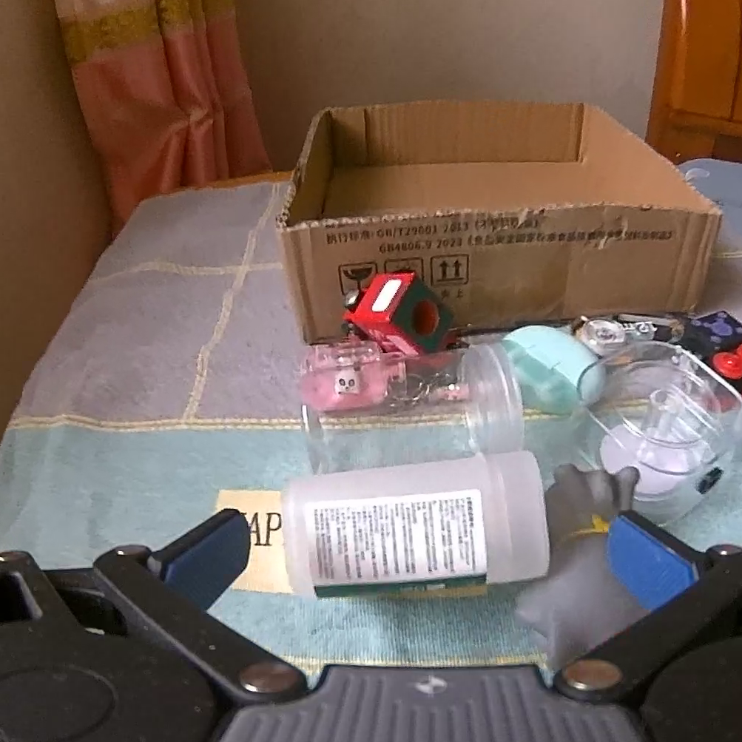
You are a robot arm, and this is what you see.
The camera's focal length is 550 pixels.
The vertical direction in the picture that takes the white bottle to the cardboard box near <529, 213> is up.
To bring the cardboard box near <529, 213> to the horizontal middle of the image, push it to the left.
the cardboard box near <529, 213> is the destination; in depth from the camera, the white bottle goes farther
